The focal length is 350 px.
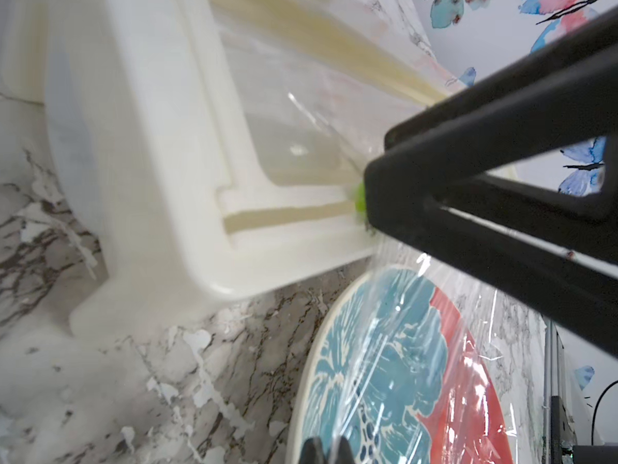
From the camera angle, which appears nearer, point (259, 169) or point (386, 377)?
point (259, 169)

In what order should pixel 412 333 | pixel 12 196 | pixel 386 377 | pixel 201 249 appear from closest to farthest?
pixel 201 249
pixel 12 196
pixel 386 377
pixel 412 333

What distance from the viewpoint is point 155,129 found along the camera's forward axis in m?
0.05

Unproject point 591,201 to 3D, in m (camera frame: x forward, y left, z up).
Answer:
(0.073, -0.060, 0.006)

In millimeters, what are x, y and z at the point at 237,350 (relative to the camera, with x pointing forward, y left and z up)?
(141, 29, -46)

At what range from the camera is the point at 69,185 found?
4.47 inches

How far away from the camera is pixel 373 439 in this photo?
0.535ft

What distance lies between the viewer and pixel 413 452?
181 mm

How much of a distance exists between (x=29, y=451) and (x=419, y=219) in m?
0.11

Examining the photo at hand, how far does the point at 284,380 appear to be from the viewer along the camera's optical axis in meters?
0.15

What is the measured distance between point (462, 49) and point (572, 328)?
26.66 inches

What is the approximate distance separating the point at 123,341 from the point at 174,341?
0.02 meters

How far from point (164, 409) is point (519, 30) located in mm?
699

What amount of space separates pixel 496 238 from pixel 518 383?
42.5 cm

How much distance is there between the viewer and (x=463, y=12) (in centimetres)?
60.5

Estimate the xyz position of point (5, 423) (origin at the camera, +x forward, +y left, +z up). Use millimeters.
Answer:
(86, 76, -45)

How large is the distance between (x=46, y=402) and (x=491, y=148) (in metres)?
0.12

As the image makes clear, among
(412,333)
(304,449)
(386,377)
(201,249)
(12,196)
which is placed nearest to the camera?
(201,249)

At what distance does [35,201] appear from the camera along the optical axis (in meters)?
0.11

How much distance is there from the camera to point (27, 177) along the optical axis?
10.7 centimetres

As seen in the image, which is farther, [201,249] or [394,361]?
[394,361]

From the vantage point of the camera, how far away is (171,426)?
11.4 centimetres

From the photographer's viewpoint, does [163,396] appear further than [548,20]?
No
